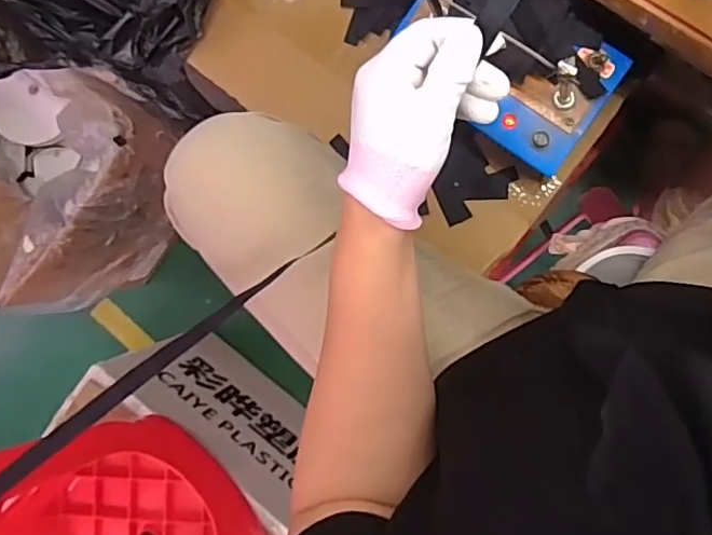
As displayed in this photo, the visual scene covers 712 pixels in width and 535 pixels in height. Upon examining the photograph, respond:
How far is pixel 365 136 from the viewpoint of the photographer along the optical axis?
0.336 m

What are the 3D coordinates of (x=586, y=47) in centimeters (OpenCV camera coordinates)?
(18.2, -17.3, 43.9)

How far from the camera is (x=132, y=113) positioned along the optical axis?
88.5cm

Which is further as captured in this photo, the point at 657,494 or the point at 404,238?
the point at 404,238

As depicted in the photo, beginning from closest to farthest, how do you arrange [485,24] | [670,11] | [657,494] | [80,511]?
1. [657,494]
2. [485,24]
3. [670,11]
4. [80,511]

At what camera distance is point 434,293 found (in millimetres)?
531

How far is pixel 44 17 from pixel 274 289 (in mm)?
450

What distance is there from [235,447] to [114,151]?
1.504 ft

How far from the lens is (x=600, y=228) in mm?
676

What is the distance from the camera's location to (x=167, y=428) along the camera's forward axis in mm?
880

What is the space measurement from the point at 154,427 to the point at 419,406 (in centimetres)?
56.6

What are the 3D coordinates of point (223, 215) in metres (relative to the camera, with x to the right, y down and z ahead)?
(-0.104, -0.048, 0.519)

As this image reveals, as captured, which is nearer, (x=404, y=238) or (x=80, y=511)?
(x=404, y=238)

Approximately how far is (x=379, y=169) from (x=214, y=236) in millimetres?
234

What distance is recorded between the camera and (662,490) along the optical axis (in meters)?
0.233

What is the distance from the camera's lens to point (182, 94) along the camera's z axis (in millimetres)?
713

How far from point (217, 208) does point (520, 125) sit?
0.257 meters

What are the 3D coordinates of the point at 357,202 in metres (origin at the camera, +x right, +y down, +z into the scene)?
(0.003, -0.039, 0.347)

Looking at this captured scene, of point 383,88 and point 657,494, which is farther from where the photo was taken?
point 383,88

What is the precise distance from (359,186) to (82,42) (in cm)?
50.0

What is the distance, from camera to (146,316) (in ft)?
4.271

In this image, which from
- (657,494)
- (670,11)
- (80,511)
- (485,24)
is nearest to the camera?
(657,494)

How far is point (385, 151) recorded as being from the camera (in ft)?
1.084
